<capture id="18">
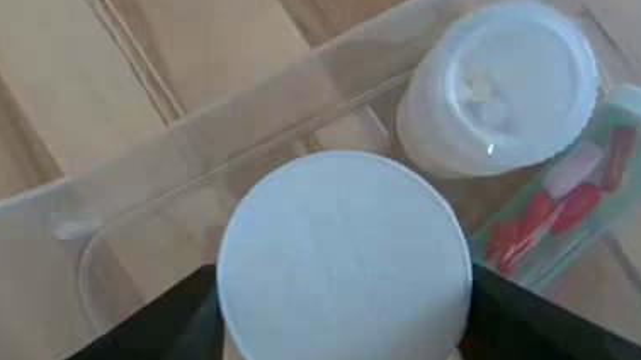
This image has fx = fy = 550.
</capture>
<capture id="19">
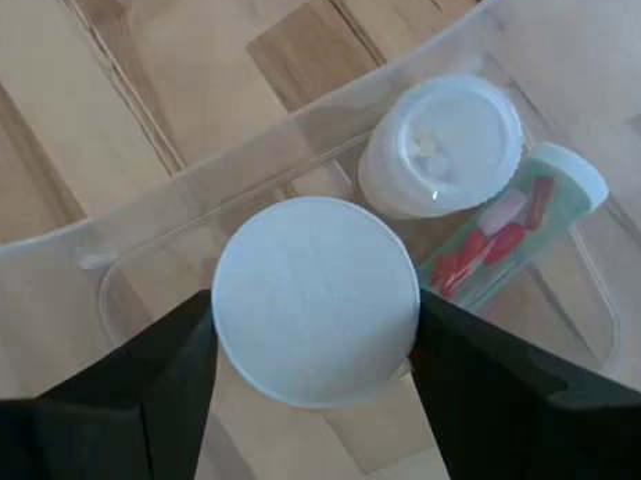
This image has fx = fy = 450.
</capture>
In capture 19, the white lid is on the right.
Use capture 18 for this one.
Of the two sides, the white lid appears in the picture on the right.
